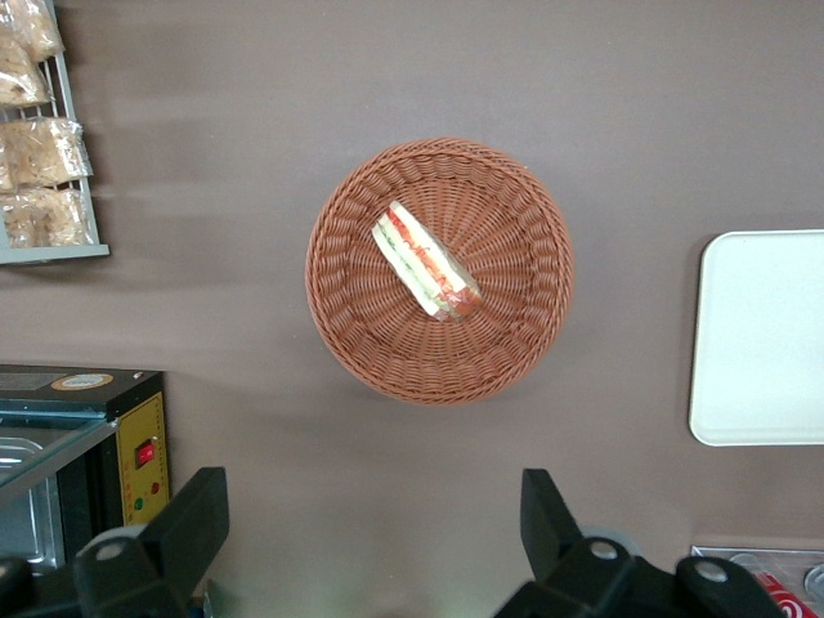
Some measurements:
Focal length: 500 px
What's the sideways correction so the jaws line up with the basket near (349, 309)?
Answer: Left: 6.4 centimeters.
